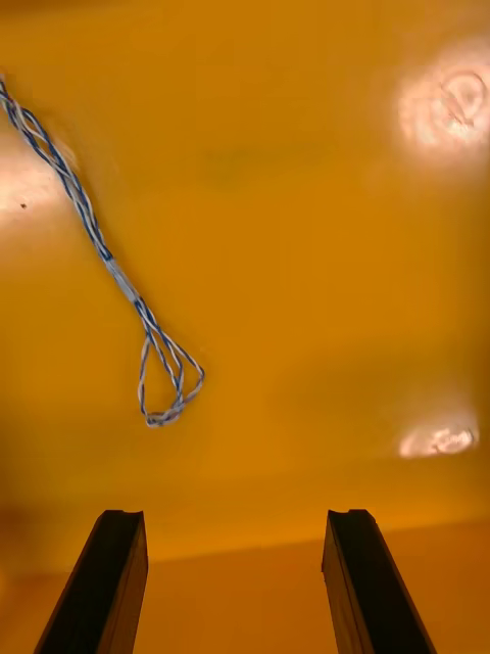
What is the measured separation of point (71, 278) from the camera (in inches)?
7.01

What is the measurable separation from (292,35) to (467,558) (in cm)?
25.4

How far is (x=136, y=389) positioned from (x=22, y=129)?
0.12 metres

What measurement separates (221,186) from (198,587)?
203mm

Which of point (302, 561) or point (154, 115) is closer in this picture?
point (154, 115)

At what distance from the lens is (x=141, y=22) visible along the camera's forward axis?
148 millimetres

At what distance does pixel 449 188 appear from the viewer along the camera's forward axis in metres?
0.17

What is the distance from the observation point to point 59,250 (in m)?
0.17

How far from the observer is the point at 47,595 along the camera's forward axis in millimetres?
223

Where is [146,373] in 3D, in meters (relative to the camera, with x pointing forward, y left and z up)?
(0.192, 0.043, -0.022)

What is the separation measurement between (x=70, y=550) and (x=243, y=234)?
0.657 feet

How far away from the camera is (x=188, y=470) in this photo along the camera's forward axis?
0.21 meters

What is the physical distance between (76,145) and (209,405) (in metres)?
0.13

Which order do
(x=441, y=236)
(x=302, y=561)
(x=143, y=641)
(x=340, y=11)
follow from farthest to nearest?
(x=302, y=561)
(x=143, y=641)
(x=441, y=236)
(x=340, y=11)

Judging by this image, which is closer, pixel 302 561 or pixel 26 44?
pixel 26 44

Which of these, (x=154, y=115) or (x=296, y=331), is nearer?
(x=154, y=115)

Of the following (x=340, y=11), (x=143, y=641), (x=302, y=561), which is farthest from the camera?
(x=302, y=561)

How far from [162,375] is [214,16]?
148 mm

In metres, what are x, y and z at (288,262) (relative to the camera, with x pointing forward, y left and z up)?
(0.175, -0.023, 0.028)

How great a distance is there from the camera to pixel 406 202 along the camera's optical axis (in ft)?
0.55

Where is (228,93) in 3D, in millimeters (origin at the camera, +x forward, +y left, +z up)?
(155, 3, 90)

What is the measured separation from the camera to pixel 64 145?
161 mm

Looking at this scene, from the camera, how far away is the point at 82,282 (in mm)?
179
